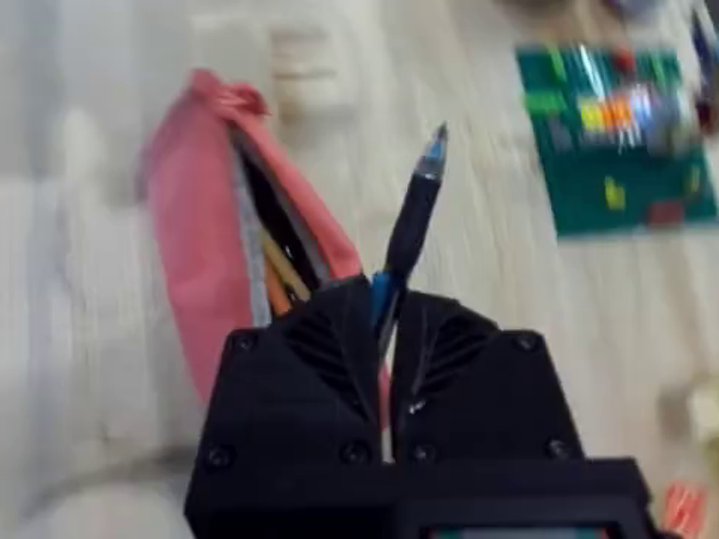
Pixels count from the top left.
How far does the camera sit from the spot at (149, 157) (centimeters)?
34.0 cm.
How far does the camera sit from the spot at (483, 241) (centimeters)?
40.4 cm.
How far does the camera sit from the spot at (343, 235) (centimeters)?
29.9 cm.
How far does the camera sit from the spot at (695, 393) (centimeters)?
38.2 cm.
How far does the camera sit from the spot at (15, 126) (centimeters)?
35.5 cm.
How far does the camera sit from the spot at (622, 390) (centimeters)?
40.3 cm.
